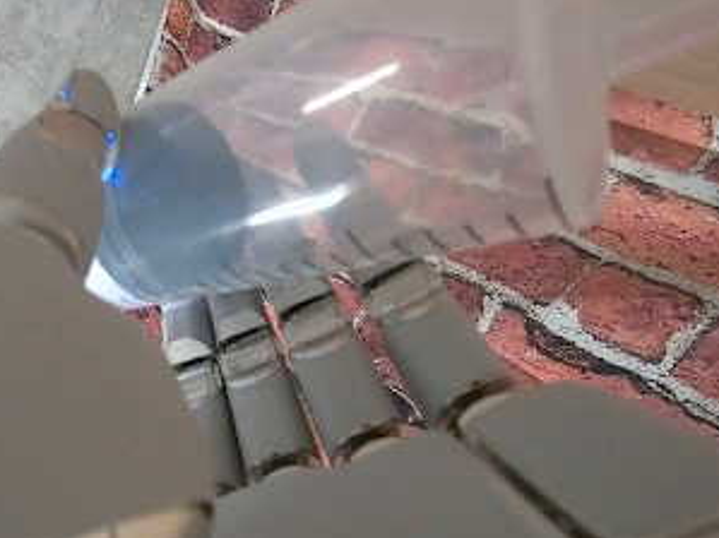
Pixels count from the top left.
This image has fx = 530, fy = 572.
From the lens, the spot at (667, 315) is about 20.2 inches away.
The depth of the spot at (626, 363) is 19.9 inches.
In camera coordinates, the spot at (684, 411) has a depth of 18.7 inches.
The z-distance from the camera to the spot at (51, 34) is 29.5 inches.
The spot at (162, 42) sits 35.5 inches from the camera.
